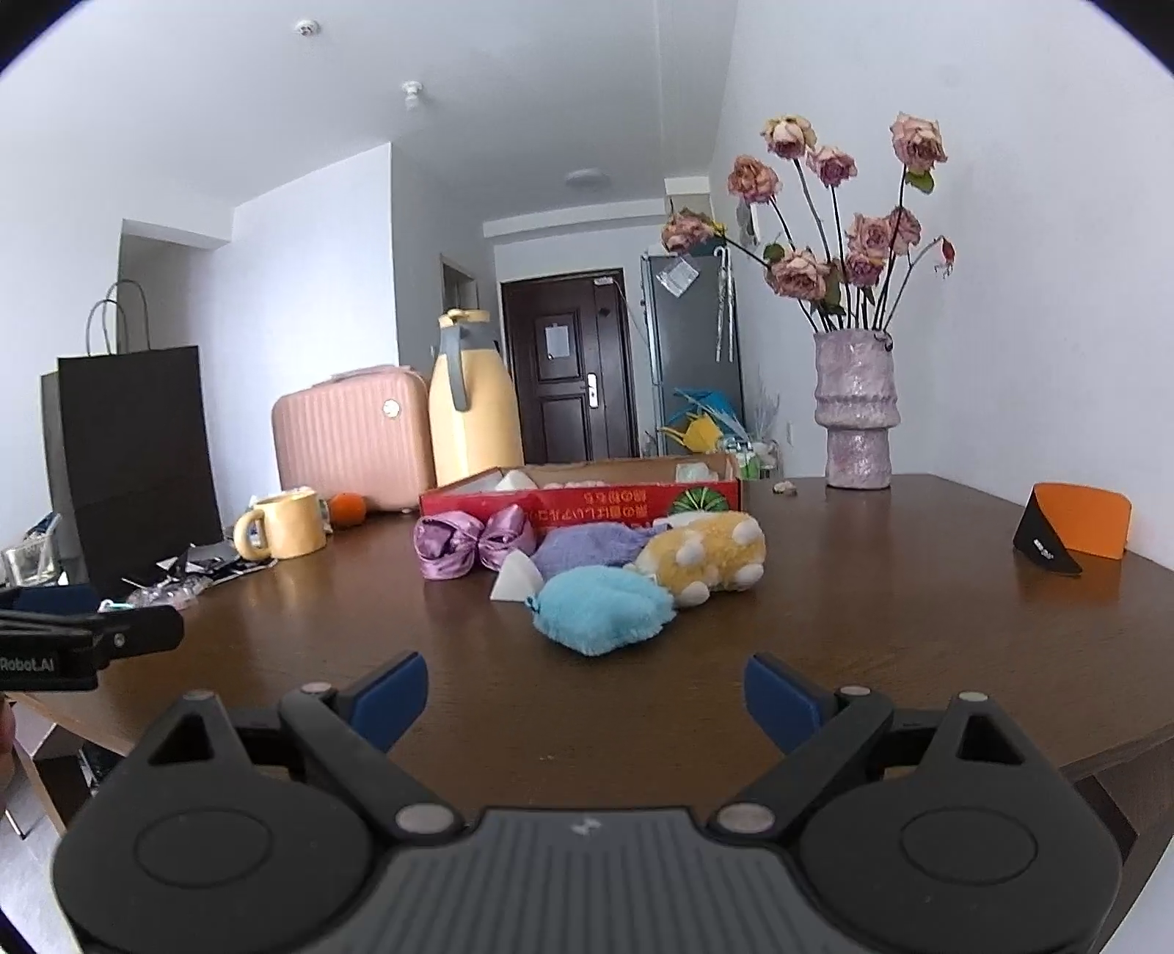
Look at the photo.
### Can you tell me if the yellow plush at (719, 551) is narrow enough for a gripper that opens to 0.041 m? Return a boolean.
False

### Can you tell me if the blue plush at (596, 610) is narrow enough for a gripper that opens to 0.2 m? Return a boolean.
True

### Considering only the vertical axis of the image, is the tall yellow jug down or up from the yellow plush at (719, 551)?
Up

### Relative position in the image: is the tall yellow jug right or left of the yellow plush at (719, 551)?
Left

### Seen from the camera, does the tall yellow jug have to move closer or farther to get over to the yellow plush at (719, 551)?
Closer

